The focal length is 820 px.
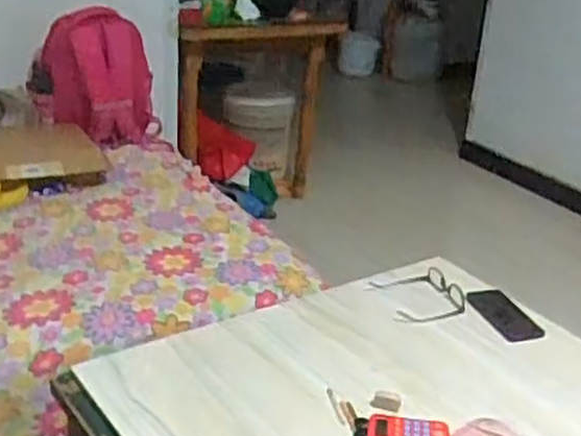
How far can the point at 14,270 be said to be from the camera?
1.908 metres

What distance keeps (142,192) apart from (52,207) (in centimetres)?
26.6

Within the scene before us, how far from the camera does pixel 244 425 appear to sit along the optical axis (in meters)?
1.221

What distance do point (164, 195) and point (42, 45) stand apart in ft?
1.987

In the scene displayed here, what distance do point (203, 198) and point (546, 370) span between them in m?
1.234

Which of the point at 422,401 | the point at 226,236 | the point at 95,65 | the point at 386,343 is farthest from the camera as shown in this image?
the point at 95,65

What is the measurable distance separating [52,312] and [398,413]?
0.852 metres

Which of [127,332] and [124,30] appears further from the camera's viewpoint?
[124,30]

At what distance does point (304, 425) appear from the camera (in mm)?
1229

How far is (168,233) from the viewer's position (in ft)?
7.016

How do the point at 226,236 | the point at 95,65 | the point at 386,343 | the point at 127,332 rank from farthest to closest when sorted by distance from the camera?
1. the point at 95,65
2. the point at 226,236
3. the point at 127,332
4. the point at 386,343

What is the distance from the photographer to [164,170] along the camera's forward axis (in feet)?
8.434

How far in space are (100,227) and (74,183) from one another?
0.766ft

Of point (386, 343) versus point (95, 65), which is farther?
point (95, 65)

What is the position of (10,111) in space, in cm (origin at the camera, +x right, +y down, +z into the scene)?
(-85.4, -32.8, 256.0)

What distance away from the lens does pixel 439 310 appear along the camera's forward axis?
1.544 metres

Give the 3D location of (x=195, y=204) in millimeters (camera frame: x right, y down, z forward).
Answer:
(-267, -37, 2334)

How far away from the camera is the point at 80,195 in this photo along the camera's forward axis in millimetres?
2290

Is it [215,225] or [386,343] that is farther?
[215,225]

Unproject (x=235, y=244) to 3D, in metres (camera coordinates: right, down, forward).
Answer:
(-0.141, 0.068, 2.122)

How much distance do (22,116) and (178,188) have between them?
0.561m

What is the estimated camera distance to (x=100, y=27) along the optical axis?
2.491 m

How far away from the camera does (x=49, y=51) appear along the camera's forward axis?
251.8 cm
